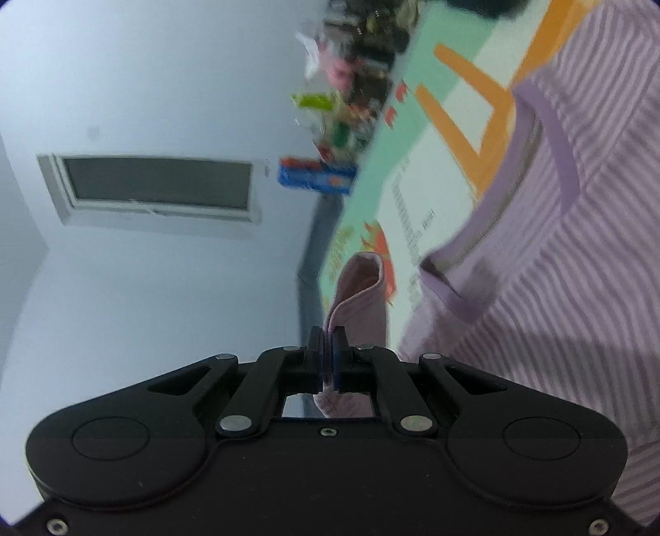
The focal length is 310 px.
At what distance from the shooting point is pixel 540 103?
135 mm

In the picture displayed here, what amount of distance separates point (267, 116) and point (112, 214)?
128.0cm

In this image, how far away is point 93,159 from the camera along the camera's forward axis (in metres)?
1.321

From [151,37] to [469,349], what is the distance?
1405 mm

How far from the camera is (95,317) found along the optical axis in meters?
1.414

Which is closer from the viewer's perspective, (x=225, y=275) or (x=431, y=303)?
(x=431, y=303)

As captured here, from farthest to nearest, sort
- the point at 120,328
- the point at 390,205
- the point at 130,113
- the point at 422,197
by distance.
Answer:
1. the point at 120,328
2. the point at 130,113
3. the point at 390,205
4. the point at 422,197

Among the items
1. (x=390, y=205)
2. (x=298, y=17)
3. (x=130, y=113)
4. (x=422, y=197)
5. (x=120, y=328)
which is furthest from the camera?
(x=120, y=328)

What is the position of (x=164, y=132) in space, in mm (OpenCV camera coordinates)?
(-790, -621, 1221)

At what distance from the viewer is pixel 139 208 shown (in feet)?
5.501

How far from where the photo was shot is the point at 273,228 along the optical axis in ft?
5.911

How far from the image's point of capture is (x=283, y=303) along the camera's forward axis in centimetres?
186.4

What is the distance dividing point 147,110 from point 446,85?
1.360 metres

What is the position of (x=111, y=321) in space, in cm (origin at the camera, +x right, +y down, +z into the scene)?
(-128.0, 34.2, 144.6)

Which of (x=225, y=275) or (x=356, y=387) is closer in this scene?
(x=356, y=387)

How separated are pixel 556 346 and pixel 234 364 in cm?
15.5

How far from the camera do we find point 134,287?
1.573 m

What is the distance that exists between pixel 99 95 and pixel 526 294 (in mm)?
1643

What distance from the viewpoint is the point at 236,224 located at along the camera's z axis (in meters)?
1.835

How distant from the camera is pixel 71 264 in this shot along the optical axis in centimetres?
147.3

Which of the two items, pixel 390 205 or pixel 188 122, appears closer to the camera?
pixel 390 205

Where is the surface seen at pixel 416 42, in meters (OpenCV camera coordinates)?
(0.128, -0.330, 0.360)

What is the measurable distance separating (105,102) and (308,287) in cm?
162.8
